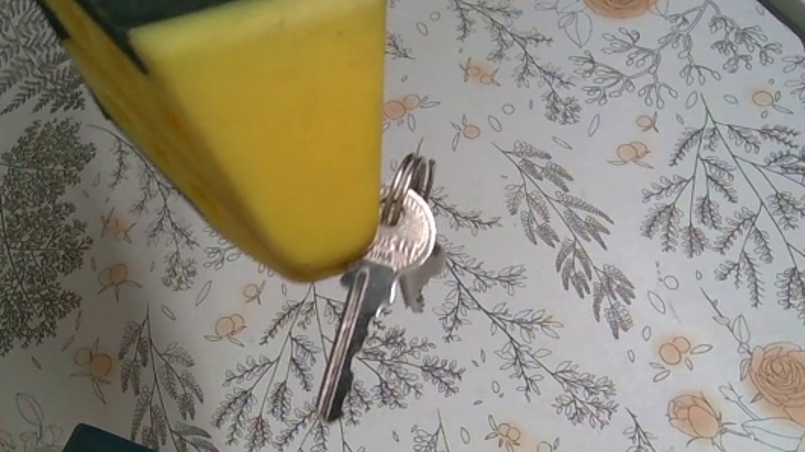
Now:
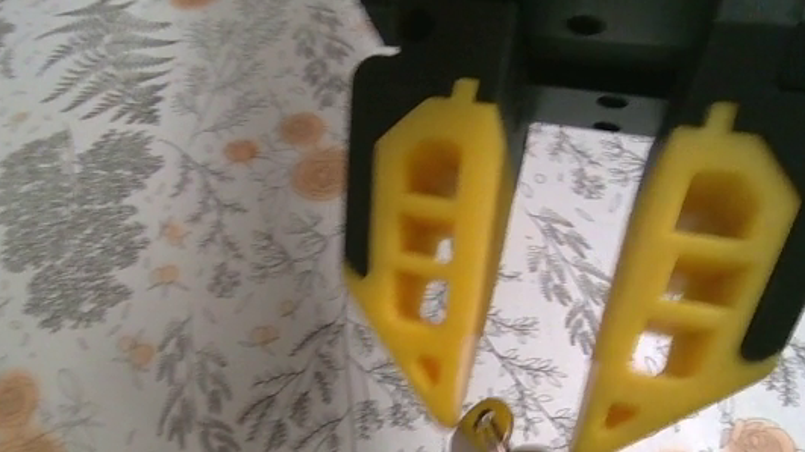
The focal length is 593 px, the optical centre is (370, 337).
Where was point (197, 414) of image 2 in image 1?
[170, 422]
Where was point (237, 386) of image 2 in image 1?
[208, 385]
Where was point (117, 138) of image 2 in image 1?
[42, 130]
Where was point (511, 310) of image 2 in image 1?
[495, 259]
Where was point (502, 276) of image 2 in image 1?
[481, 224]
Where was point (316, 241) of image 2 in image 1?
hidden
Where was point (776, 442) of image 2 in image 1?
[801, 366]
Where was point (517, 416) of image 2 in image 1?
[515, 375]
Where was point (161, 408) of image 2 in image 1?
[130, 421]
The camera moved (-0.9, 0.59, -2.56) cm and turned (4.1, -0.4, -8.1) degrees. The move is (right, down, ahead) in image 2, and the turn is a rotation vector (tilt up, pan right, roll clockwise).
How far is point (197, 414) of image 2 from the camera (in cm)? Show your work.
Same point in image 1: (170, 422)
Lens distortion: small
Without the rotation = (170, 422) rotated by (-4.1, 0.4, 8.1) degrees = (159, 436)
Parallax in x = 159 - 197 = -38 px
Pixels from centre = 159 - 370 = -211 px
Depth = (focal length * move right - pixels from centre * move ahead) / parallax = (593 * (-0.9) - (-211) * (-2.56)) / (-38) = (-533.7 - 540.16) / (-38) = -1073.86 / (-38) = 28.3 cm
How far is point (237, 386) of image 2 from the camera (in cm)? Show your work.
Same point in image 1: (208, 385)
Lens distortion: small
Without the rotation = (208, 385) rotated by (-4.1, 0.4, 8.1) degrees = (203, 405)
Parallax in x = 203 - 237 = -34 px
Pixels from centre = 203 - 370 = -167 px
Depth = (focal length * move right - pixels from centre * move ahead) / parallax = (593 * (-0.9) - (-167) * (-2.56)) / (-34) = (-533.7 - 427.52) / (-34) = -961.22 / (-34) = 28.3 cm
